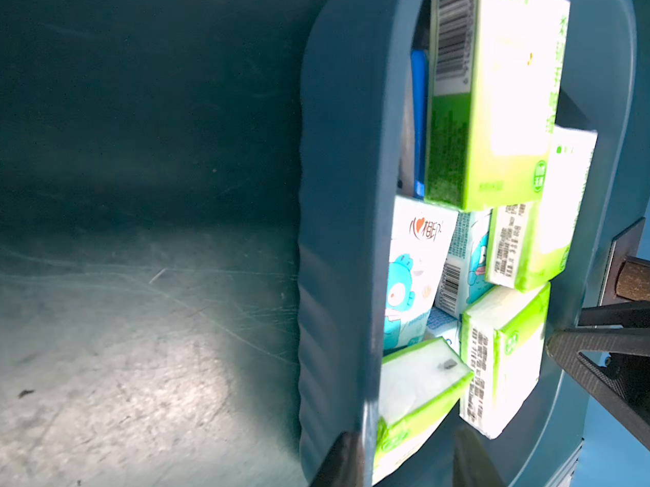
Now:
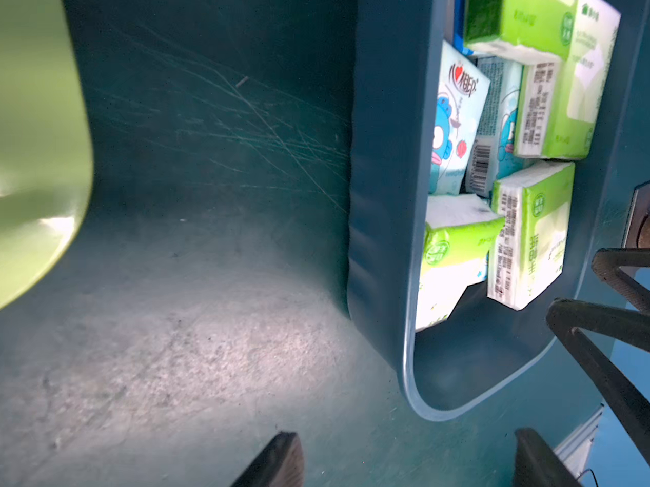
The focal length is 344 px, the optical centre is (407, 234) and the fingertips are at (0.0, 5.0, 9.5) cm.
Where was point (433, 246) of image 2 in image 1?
[389, 439]
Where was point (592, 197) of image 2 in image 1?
[571, 297]
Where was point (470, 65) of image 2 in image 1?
[433, 209]
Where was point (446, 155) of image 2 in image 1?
[408, 306]
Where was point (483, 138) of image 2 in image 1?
[453, 258]
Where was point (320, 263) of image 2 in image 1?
[269, 422]
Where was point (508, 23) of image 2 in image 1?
[472, 197]
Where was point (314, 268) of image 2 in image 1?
[262, 428]
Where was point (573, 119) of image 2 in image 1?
[547, 253]
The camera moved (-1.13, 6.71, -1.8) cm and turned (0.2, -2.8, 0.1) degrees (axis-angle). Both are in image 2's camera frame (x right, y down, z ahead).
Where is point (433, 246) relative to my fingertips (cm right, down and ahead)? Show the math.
Same point in image 1: (389, 439)
Lens distortion: small
Without the rotation = (389, 439) rotated by (-0.2, 2.8, -0.1) degrees = (406, 440)
Parallax in y = 440 - 246 = 194 px
Pixels from centre = 440 - 234 = 206 px
Depth = (focal length * move down - pixels from centre * move ahead) / parallax = (344 * 6.71 - 206 * (-1.8)) / 194 = (2308.24 - (-370.8)) / 194 = 2679.04 / 194 = 13.8 cm
Right of the camera = (x - centre x) * depth / focal length = (433 - 407) * 13.8 / 344 = 1.0 cm
Down from the camera = (y - centre y) * depth / focal length = (246 - 234) * 13.8 / 344 = 0.5 cm
From the fingertips = (right, down, depth) - fingertips = (1.0, 0.5, 13.8) - (0.0, 5.0, 9.5) = (1.0, -4.5, 4.3) cm
Between the fingers? no
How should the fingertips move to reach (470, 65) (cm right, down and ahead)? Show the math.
Same point in image 1: (433, 209)
Lens distortion: small
Without the rotation = (433, 209) rotated by (-0.2, 2.8, -0.1) degrees = (450, 210)
Parallax in y = 210 - 65 = 145 px
Pixels from centre = 210 - 234 = -24 px
Depth = (focal length * move down - pixels from centre * move ahead) / parallax = (344 * 6.71 - (-24) * (-1.8)) / 145 = (2308.24 - 43.2) / 145 = 2265.04 / 145 = 15.6 cm
Right of the camera: about 2.8 cm
Down from the camera: about -7.3 cm
From the fingertips = (right, down, depth) - fingertips = (2.8, -7.3, 15.6) - (0.0, 5.0, 9.5) = (2.8, -12.3, 6.1) cm
Between the fingers? no
